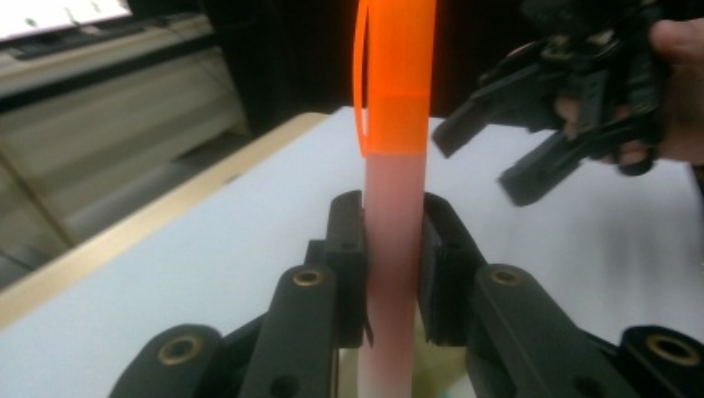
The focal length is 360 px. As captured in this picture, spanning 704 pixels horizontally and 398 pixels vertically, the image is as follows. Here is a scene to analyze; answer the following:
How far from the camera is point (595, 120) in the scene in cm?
17.5

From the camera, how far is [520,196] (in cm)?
17.9

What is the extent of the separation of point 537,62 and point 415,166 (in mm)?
208

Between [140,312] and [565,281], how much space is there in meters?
0.36

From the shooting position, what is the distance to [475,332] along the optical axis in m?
0.07

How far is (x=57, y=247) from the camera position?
128.0 centimetres

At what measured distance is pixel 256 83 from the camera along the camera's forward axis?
1526mm

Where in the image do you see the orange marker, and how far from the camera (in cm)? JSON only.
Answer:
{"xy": [392, 166], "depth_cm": 8.5}

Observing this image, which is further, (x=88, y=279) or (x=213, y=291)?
(x=88, y=279)

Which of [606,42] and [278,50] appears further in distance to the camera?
[278,50]

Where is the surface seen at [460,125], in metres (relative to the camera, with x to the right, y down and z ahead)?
(0.079, -0.053, 0.259)

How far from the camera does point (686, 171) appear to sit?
15.35 inches

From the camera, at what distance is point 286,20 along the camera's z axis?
1266 mm

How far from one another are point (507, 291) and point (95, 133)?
158.2 centimetres

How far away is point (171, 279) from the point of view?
1.141 ft

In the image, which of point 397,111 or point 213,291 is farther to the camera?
point 213,291

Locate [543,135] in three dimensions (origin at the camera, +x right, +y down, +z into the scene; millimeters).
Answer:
(261, -86, 484)

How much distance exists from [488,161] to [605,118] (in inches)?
11.12
